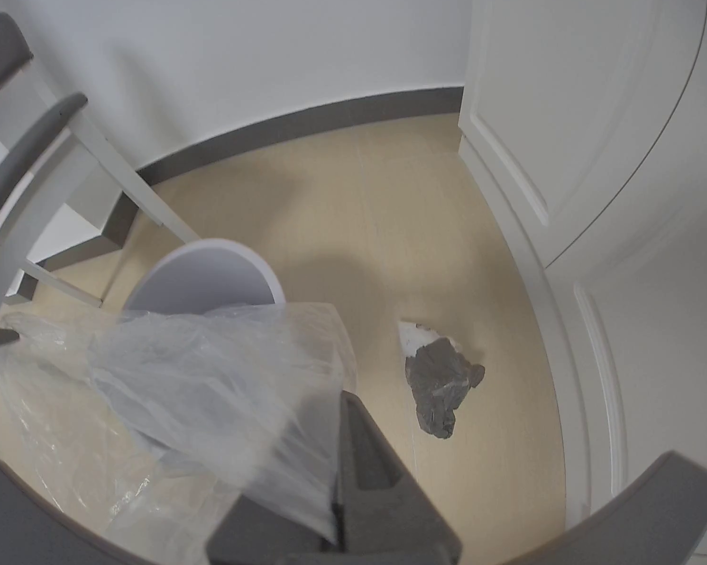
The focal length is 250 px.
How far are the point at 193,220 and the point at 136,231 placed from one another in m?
0.265

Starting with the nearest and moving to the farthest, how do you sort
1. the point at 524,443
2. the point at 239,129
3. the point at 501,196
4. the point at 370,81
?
1. the point at 524,443
2. the point at 501,196
3. the point at 370,81
4. the point at 239,129

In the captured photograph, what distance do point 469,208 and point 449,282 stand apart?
7.59 inches

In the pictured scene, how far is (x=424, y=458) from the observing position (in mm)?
334

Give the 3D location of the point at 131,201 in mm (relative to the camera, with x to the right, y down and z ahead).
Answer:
(-781, -279, 630)

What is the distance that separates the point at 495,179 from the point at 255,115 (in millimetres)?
662

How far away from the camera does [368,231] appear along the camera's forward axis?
0.513m

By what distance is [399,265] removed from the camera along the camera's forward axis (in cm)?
47.3

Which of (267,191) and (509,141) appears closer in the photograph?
(509,141)

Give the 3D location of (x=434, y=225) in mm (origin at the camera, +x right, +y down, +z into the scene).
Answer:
(172, -118, 502)

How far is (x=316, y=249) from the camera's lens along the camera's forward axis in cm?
50.8

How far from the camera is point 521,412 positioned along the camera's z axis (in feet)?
1.121

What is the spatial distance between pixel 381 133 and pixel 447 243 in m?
0.410

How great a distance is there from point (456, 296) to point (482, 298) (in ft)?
0.162

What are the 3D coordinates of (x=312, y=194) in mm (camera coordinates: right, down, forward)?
(-99, -218, 577)

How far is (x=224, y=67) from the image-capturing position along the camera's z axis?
44.1cm

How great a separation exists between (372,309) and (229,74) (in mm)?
692

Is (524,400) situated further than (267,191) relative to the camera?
No

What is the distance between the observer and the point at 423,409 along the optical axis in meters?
0.254

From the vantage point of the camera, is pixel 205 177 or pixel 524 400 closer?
pixel 524 400

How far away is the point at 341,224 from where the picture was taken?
1.733ft

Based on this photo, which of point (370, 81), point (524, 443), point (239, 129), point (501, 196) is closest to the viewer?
point (524, 443)

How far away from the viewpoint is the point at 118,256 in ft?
1.903
